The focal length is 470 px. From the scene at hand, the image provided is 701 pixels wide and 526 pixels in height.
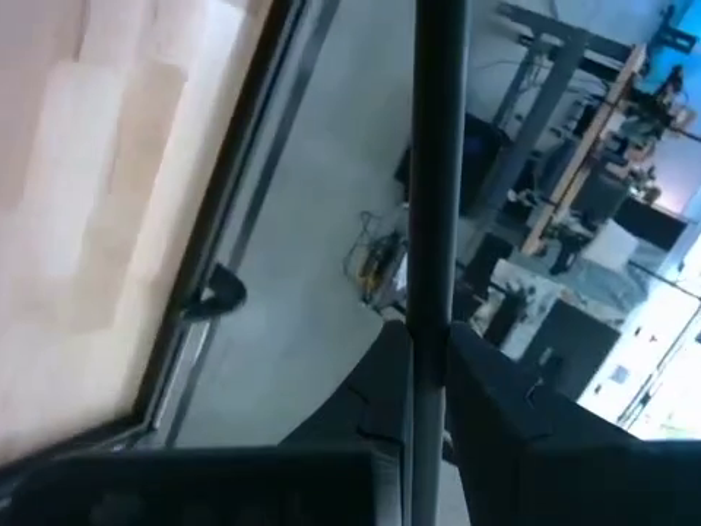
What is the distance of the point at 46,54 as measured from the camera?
0.277m

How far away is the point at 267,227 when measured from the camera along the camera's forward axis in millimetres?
2197

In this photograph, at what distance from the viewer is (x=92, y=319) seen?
0.404 meters

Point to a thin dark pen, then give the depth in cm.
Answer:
(431, 219), 9.4 cm

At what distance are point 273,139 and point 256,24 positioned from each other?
1.581 meters

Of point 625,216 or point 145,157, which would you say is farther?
point 625,216

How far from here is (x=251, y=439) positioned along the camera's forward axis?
10.962ft

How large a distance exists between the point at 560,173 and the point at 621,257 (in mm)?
605

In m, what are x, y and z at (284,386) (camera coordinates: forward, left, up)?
(3.290, 0.445, -0.837)

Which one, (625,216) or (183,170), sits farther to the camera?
(625,216)

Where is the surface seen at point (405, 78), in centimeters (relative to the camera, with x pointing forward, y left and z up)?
(246.0, -28.7, 96.2)

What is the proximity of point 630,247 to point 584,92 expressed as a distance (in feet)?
3.129

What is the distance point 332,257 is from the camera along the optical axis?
2869 millimetres

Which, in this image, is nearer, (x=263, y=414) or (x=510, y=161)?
(x=510, y=161)

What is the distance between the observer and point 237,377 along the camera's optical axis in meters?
2.706

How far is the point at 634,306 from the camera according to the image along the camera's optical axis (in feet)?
11.711

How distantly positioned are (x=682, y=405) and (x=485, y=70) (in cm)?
296.8

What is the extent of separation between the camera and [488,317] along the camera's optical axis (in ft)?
10.649
